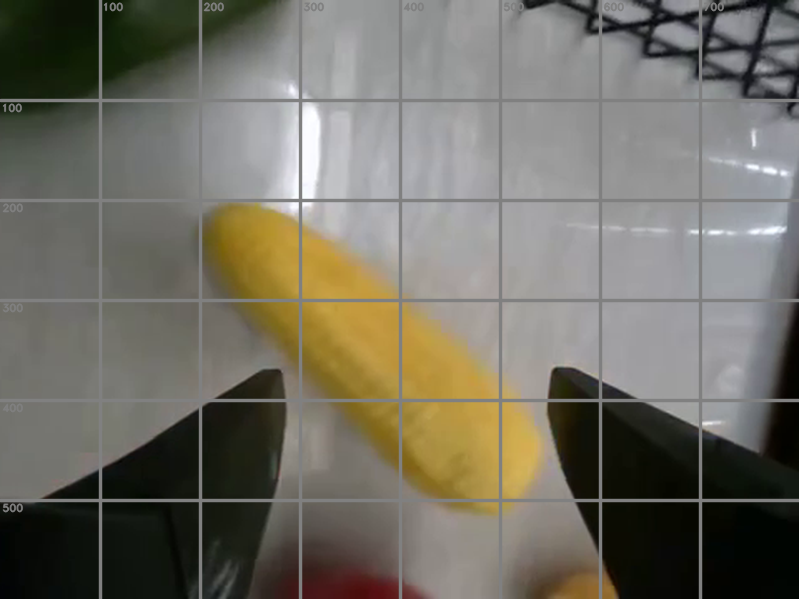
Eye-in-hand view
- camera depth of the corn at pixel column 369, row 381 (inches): 6
